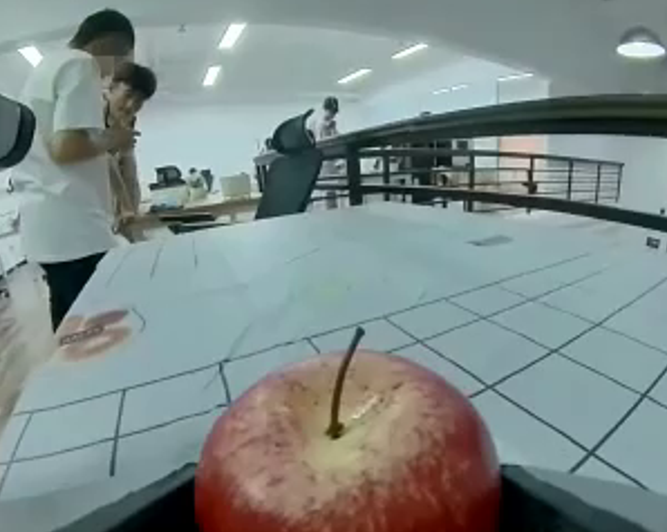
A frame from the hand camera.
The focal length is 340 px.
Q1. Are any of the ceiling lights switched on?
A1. Yes, several of the ceiling lights are on.

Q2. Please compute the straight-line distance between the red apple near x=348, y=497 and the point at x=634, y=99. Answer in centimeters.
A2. ~78.0 cm.

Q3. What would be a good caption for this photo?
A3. A red apple held above a white table marked with black lines in a bright office.

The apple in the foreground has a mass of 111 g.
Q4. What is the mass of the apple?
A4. 111 g

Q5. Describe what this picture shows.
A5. A close-up of a red apple in front of a white surface with a grid of dark lines, with people, desks and an office chair in the background of a brightly lit room.

